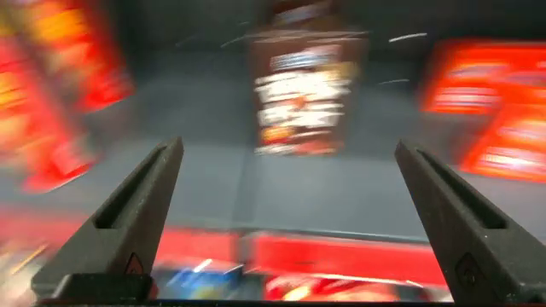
Seen from the camera, pixel (200,260) lies at a depth of 27.7 cm.
Pixel (289,205) sits 29.5 cm from the camera.
The distance between the lens and the brown snack box at (304,94) is 27.9 cm.
From the lens, pixel (219,232) is about 27.2 cm away.
The camera is separated from pixel (449,114) by 42.4 cm.
The camera is separated from pixel (241,126) by 39.8 cm.
Going straight from the brown snack box at (304,94) to pixel (140,124) covers 26.1 cm.
